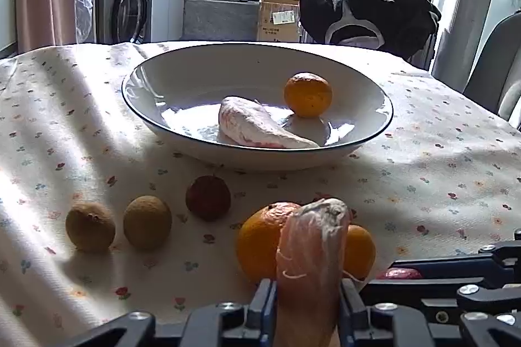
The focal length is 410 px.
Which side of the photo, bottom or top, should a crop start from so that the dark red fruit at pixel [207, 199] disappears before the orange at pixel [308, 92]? bottom
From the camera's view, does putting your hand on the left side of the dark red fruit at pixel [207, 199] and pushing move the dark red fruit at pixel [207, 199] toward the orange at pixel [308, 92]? yes
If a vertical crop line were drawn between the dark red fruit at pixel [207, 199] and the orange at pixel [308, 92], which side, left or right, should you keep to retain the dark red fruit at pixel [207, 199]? left
